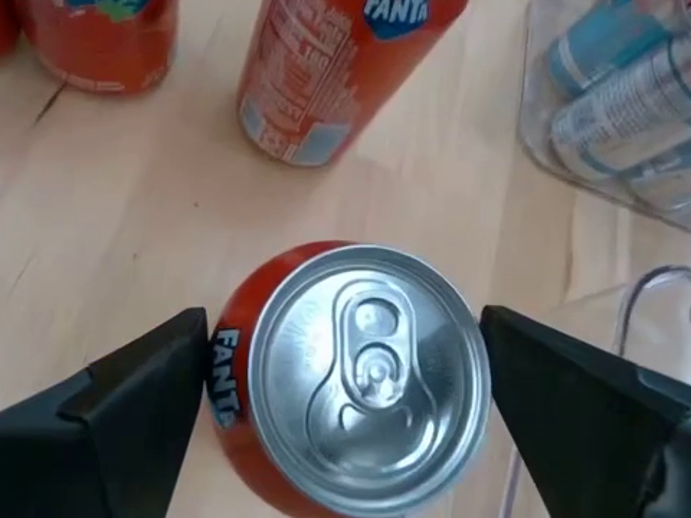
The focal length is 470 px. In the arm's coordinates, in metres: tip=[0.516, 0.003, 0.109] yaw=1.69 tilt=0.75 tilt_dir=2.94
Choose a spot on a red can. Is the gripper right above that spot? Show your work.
Red can: at (347, 377)
Where the gripper would land: (344, 338)
Gap right in the picture ≈ -0.007 m
Gap up in the picture ≈ -0.010 m
Picture right, in the arm's axes = (cos(yaw), sin(yaw)) = (cos(1.69), sin(1.69)) = (-0.119, 0.993)
Picture up, in the arm's axes = (-sin(yaw), cos(yaw)) = (-0.993, -0.119)
Move = gap right · picture right + gap up · picture up = -0.007 · (-0.119, 0.993) + (-0.010) · (-0.993, -0.119) = (0.011, -0.006) m
Goal = tip + move = (0.516, 0.003) + (0.011, -0.006) = (0.527, -0.003) m
Length of the move = √(0.011² + (-0.006)²) = 0.013 m
Lined up (within 0.02 m)? 0.013 < 0.02, so yes
